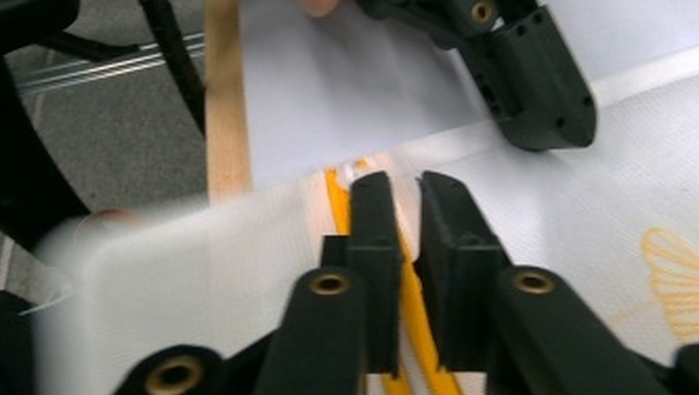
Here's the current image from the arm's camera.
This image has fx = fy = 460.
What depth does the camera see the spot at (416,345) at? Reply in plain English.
The camera's distance to the spot at (416,345) comes out to 104 mm.
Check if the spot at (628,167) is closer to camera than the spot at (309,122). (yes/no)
Yes
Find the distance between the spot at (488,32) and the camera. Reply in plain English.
The spot at (488,32) is at a depth of 113 mm.
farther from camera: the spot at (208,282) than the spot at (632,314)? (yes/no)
Yes
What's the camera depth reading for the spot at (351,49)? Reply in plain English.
From the lens, the spot at (351,49) is about 171 mm away.
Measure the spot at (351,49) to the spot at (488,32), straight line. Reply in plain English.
Between the spot at (351,49) and the spot at (488,32), the distance is 68 mm.
